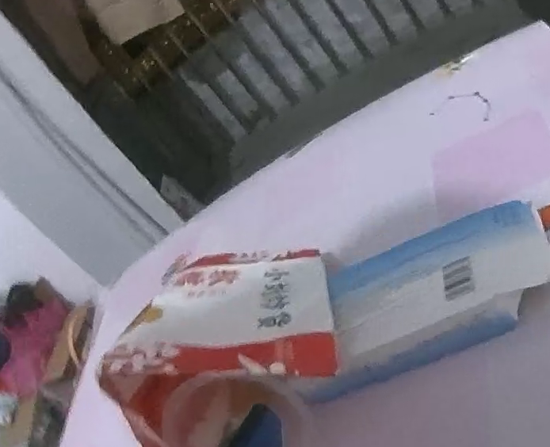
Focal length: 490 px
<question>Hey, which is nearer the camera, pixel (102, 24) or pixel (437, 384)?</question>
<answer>pixel (437, 384)</answer>
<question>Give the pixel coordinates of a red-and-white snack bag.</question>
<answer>(233, 323)</answer>
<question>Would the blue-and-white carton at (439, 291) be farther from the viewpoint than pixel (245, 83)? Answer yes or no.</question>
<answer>no</answer>
